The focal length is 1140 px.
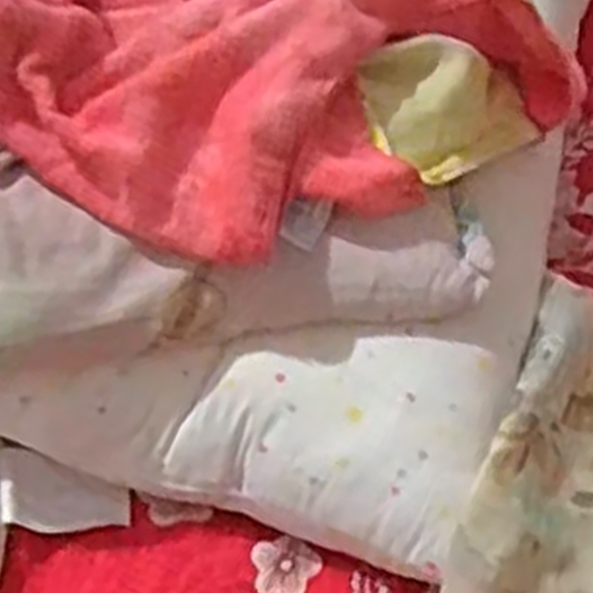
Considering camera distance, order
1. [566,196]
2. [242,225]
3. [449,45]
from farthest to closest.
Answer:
[566,196]
[449,45]
[242,225]

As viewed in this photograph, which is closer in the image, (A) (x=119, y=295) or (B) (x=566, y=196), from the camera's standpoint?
(A) (x=119, y=295)

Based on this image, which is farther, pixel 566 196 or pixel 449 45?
pixel 566 196

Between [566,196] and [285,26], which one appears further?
[566,196]

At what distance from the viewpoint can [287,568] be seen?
0.668m

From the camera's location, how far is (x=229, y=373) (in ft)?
2.125

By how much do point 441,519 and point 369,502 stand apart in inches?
1.61

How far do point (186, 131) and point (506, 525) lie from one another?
274 mm

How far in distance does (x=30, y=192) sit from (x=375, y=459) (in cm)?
23.6

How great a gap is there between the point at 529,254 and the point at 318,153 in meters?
0.178

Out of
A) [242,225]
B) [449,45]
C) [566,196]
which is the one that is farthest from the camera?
[566,196]

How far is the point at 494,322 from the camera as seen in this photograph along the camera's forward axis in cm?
68.1

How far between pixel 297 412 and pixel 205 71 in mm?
192

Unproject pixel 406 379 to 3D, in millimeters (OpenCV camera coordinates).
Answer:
(62, 47, 644)

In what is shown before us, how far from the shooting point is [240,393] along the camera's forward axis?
647 millimetres

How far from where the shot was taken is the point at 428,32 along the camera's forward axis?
26.80 inches

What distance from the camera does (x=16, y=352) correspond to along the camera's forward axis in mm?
616

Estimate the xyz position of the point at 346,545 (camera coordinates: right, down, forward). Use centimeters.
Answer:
(2.8, 14.0, 64.1)

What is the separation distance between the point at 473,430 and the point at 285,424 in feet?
0.346

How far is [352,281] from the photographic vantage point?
63.5cm

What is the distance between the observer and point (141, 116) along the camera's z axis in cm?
60.5

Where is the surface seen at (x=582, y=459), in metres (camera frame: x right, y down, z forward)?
(0.173, 0.099, 0.684)

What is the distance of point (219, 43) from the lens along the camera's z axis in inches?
24.30
